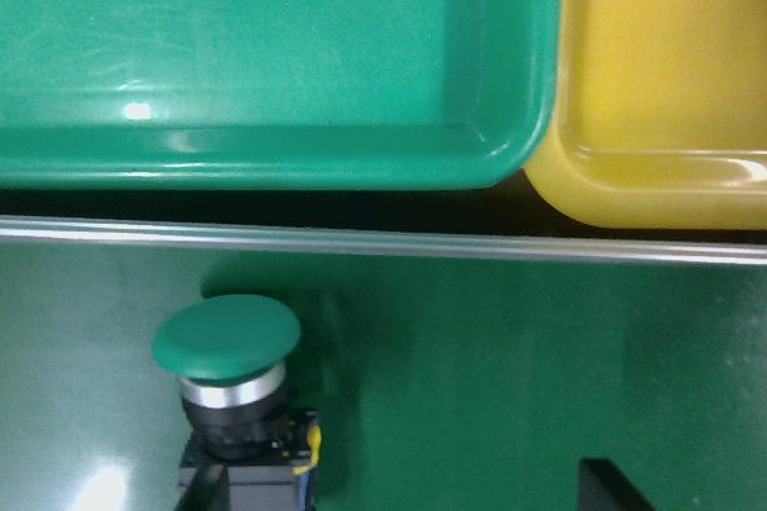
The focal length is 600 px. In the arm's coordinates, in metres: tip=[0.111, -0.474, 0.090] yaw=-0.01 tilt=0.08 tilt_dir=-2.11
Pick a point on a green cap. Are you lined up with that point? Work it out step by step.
Green cap: pixel (225, 338)
Spot straight below the gripper: (397, 435)
Gap right in the picture ~ -0.047 m
Gap up in the picture ~ 0.037 m
Picture right, in the arm's axes = (cos(yaw), sin(yaw)) = (cos(-0.01), sin(-0.01)) = (1.000, -0.010)
Picture up, in the arm's axes = (-sin(yaw), cos(yaw)) = (0.010, 1.000)
Move = gap right * picture right + gap up * picture up = -0.047 * (1.000, -0.010) + 0.037 * (0.010, 1.000) = (-0.047, 0.037) m
New position = tip + move = (0.111, -0.474) + (-0.047, 0.037) = (0.064, -0.437) m
Distance to move = sqrt((-0.047)**2 + 0.037**2) = 0.060 m
Lined up (within 0.02 m)? 0.060 >= 0.02, so no
